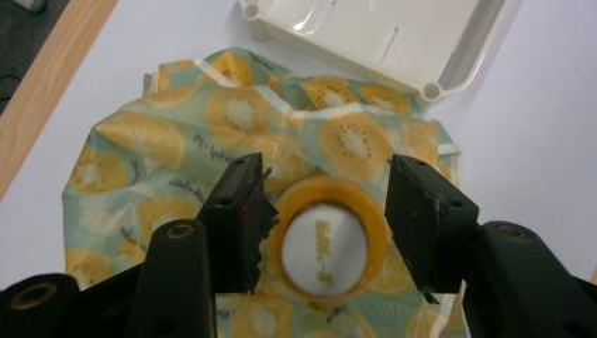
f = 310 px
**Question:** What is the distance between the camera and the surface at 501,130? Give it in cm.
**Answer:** It's roughly 26.0 cm from the lens.

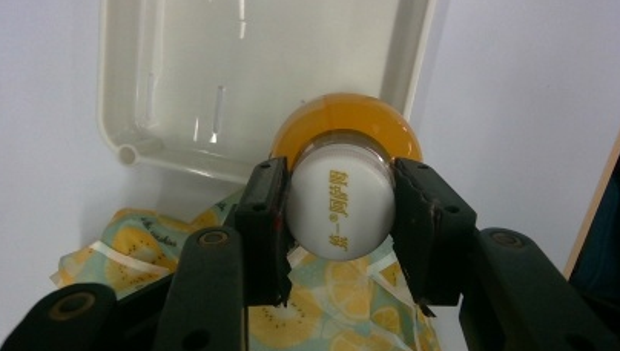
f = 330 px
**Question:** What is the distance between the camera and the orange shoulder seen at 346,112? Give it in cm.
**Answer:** It's roughly 12.1 cm from the lens.

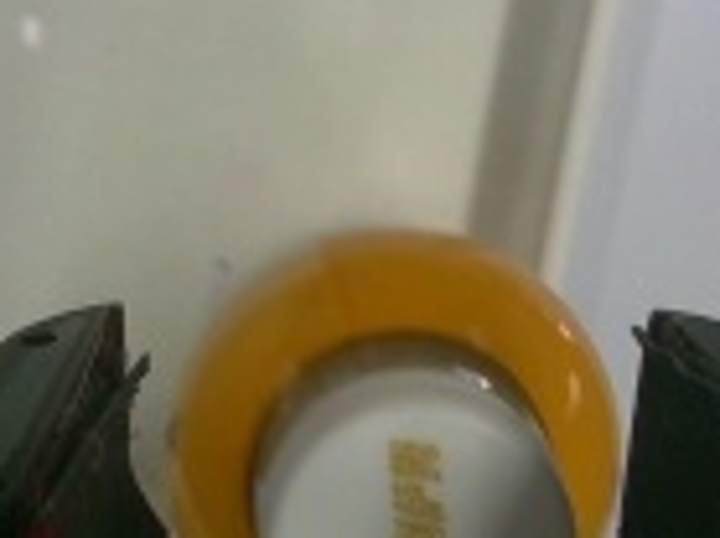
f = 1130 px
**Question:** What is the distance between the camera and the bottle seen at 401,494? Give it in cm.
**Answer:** It's roughly 9.5 cm from the lens.

